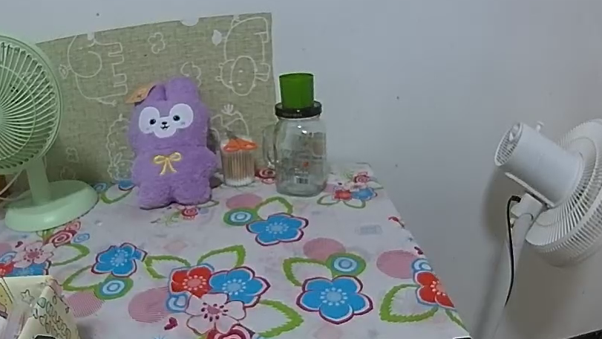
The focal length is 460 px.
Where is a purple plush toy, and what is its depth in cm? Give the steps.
Pixel: (175, 164)
Edges: (132, 145), (207, 138)
Size in the image = sqrt((207 - 132)^2 + (145 - 138)^2) = 75 px
True size ≈ 12.3 cm
Depth = focal length * true size / size in the image = 460 * 12.3 / 75 = 75.4 cm
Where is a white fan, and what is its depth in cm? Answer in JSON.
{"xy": [580, 181], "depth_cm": 65.3}
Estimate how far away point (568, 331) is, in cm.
110.6
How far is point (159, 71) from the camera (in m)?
0.776
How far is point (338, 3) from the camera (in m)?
0.728
